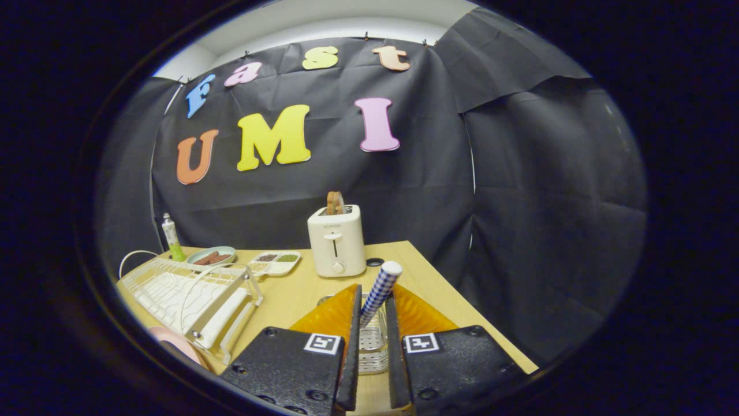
Tell me which of the white toaster near (336,241) and the divided tray near (276,263) sits nearer to the lens.
=> The white toaster.
Compare the spot at pixel (347,235) with the spot at pixel (481,115): which one is closer to the camera?
=> The spot at pixel (347,235).
how far away is the spot at pixel (393,167) from the camera in this shot
=> 0.757 m.
What's the camera's distance to the spot at pixel (267,192)?
=> 0.679 m.
Quick one: depth of the spot at pixel (294,238)?
=> 0.720 m.
From the viewpoint of this shot, is the spot at pixel (304,219) under 0.5 m away? Reply YES or NO.
=> NO.
How far does the spot at pixel (294,238) sit from the white toaster near (336,241)?
=> 0.418 m.
